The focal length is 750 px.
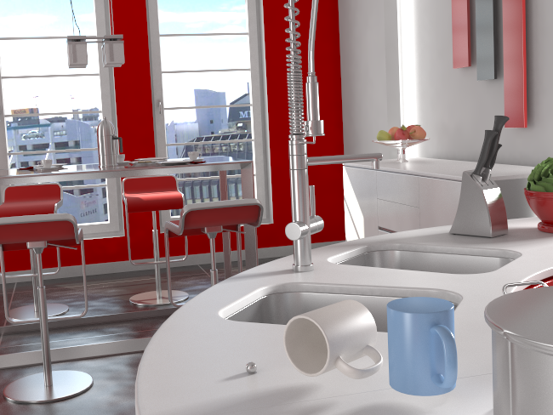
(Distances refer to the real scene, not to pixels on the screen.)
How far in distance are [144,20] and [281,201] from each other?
1.94m

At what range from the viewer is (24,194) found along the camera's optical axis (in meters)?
5.15

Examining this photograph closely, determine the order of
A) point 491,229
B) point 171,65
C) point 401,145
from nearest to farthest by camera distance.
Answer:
point 491,229
point 401,145
point 171,65

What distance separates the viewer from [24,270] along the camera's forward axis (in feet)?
20.0

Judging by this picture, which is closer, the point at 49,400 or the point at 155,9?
the point at 49,400

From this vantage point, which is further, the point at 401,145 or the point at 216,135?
the point at 216,135

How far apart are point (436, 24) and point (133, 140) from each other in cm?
260

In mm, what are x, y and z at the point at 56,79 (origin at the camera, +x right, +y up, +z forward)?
(-1812, 1055, 6148)

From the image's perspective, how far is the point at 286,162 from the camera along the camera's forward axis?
664 centimetres

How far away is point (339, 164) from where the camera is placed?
22.3 ft

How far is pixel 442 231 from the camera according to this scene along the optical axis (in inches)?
86.6

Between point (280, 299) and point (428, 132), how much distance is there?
14.0ft

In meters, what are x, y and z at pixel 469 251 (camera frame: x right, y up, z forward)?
(0.49, -0.11, 1.94)

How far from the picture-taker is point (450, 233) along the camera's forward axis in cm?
214

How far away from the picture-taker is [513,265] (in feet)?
5.55

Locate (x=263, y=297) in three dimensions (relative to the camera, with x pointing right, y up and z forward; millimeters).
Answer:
(-28, -188, 1590)

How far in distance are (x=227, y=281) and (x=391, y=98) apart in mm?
4417

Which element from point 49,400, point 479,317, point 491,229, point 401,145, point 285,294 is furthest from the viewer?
point 401,145

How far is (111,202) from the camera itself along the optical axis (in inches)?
250

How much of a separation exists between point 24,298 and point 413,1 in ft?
12.0

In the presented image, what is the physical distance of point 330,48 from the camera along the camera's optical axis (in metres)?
6.65

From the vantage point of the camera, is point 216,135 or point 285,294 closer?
point 285,294

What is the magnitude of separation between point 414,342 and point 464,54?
4386mm
